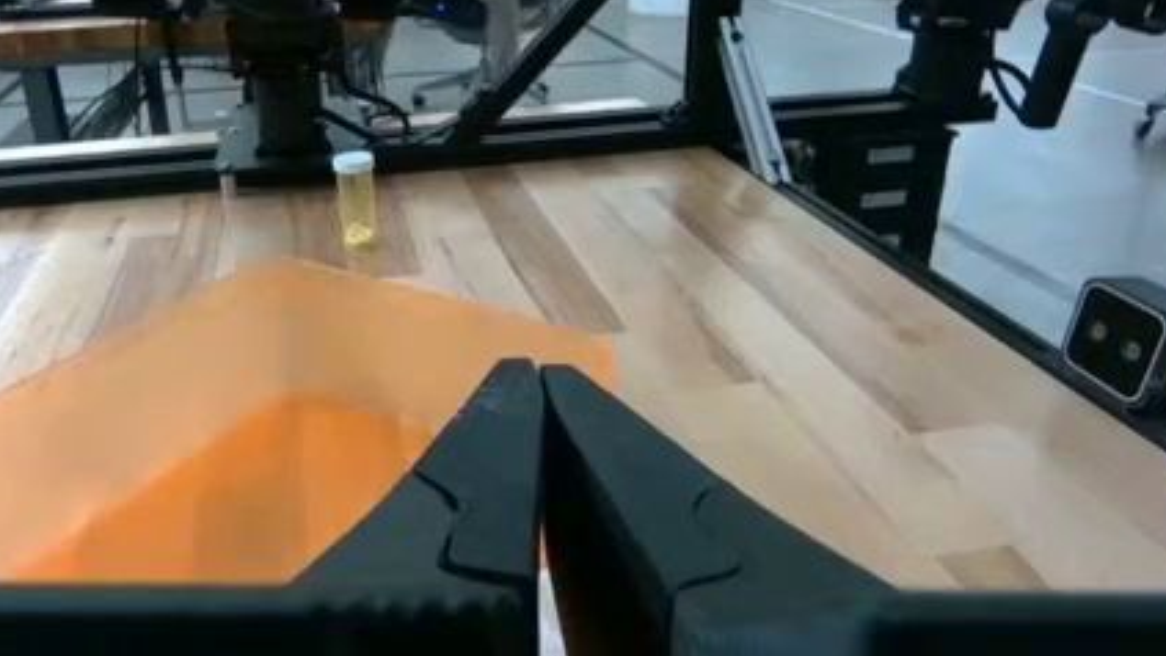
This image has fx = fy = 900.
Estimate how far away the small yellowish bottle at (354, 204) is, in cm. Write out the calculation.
Actual span ~ 6.6 cm
Opposite edges: (352, 152), (357, 246)
Apparent span = sqrt((357 - 352)**2 + (246 - 152)**2) = 94 px
Depth = focal length * actual span / apparent span = 900 * 6.6 / 94 = 63.2 cm
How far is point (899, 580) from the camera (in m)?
0.321
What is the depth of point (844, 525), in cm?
35.0
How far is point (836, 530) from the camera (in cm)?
34.7
